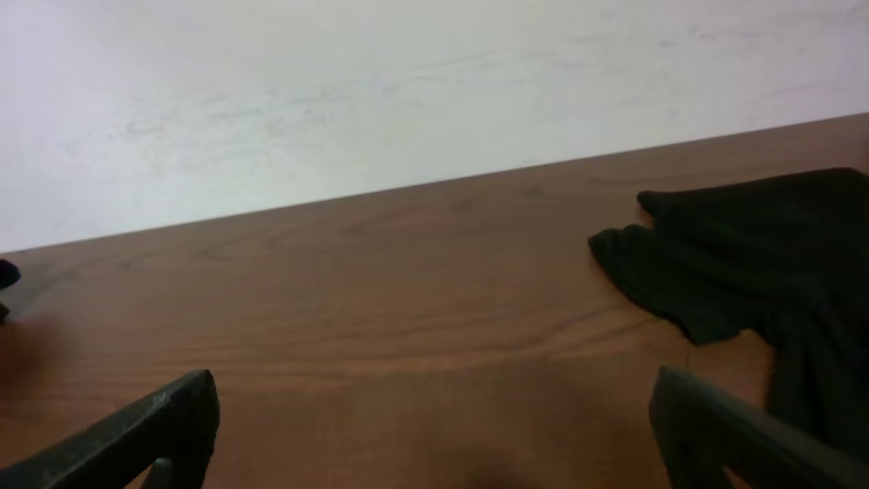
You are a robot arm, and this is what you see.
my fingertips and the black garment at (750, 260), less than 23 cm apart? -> no
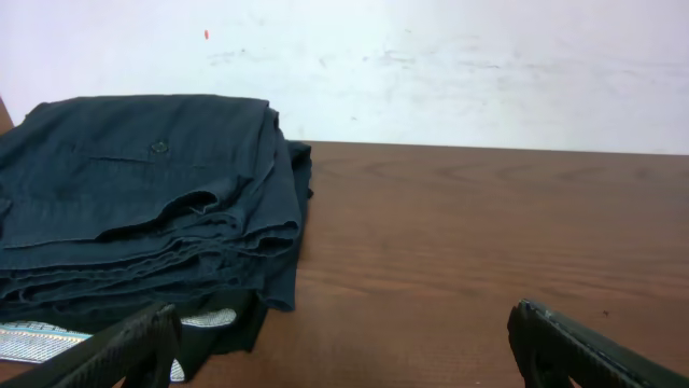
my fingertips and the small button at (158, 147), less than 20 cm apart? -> no
